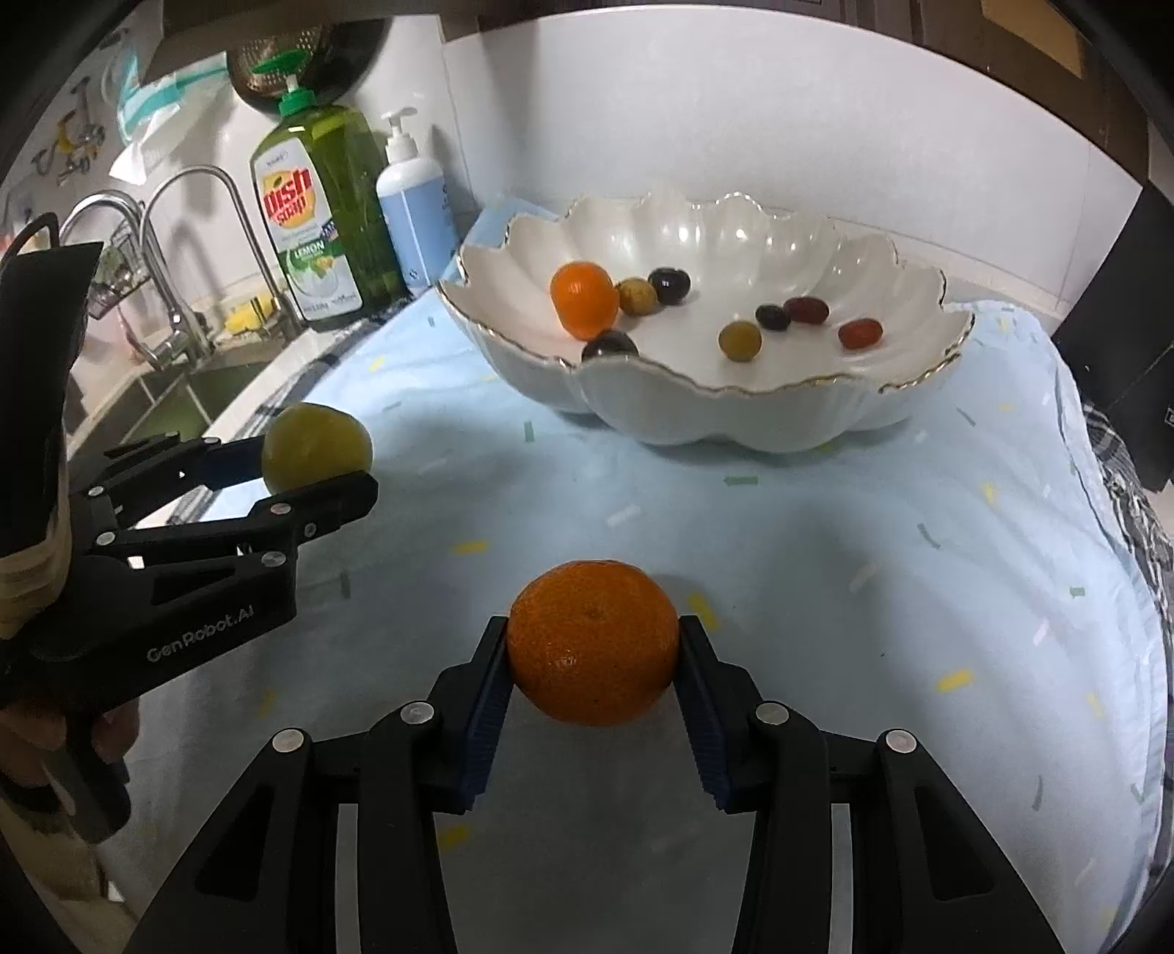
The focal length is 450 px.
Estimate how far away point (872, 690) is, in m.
0.119
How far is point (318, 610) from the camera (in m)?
0.160
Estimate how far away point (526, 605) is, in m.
0.109
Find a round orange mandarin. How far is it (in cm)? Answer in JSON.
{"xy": [593, 640], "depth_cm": 9.7}
